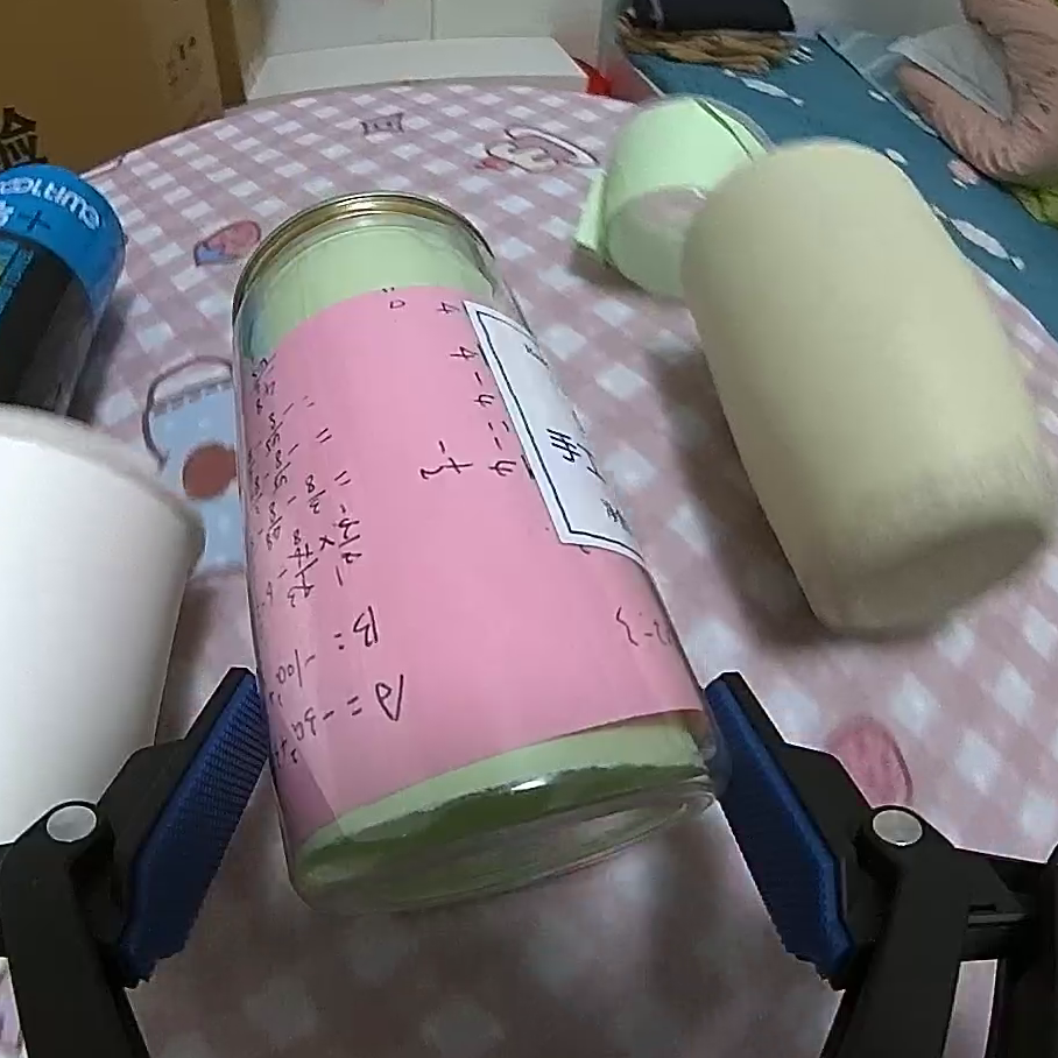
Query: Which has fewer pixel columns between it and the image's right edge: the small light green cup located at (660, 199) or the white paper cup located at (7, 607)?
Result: the small light green cup
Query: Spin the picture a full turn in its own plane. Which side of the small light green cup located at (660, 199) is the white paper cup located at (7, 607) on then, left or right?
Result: left
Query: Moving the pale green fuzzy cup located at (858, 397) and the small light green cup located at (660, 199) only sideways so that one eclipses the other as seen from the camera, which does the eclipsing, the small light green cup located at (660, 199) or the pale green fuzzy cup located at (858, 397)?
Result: the pale green fuzzy cup
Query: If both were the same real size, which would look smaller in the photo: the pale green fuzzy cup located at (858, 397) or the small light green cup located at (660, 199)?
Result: the small light green cup
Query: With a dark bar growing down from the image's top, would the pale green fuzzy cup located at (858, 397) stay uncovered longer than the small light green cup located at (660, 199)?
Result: yes
